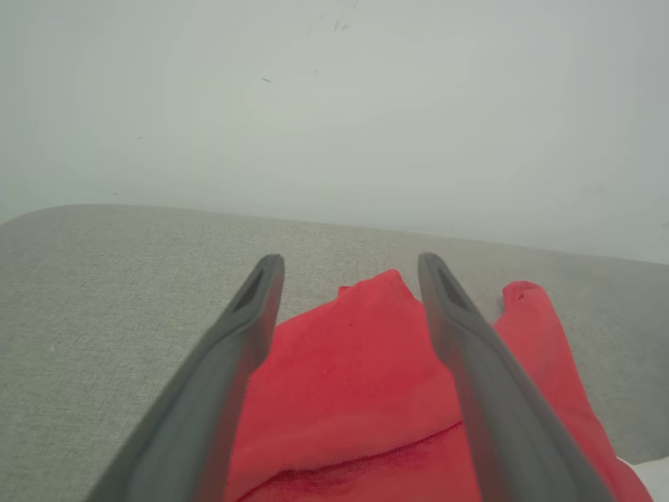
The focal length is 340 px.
<question>Can you tell how far the spot at (310, 226) is from the camera (inches)? Just the number.</question>
<answer>18.6</answer>
<question>Can you tell how far the spot at (631, 321) is from the camera (inches)? Just the number.</question>
<answer>13.8</answer>
<question>Can you tell how far the spot at (456, 47) is from the camera (inches)? Just the number.</question>
<answer>20.2</answer>
<question>Can you tell how far the spot at (360, 173) is from the camera (inches)? Just the number.</question>
<answer>24.4</answer>
<question>Can you tell how far the spot at (318, 206) is from the camera (inches)? Just the number.</question>
<answer>25.7</answer>
<question>Can you tell how far the spot at (667, 473) is from the camera (inches)? Just the number.</question>
<answer>8.1</answer>
